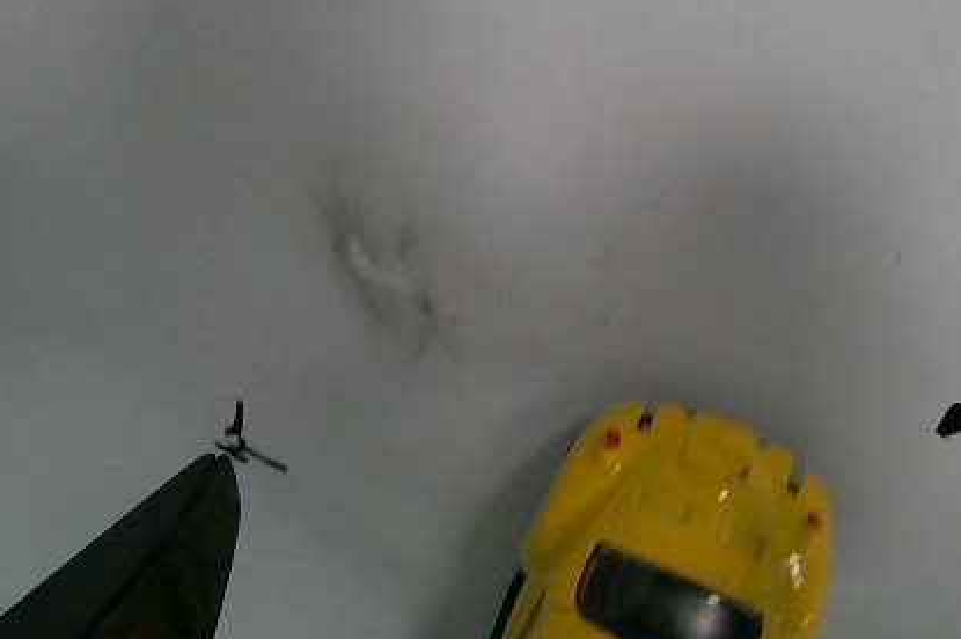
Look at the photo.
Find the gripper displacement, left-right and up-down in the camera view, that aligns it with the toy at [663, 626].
Right: 0.5 inches, down: 1.4 inches.
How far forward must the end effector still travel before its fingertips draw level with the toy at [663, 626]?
0.2 inches.
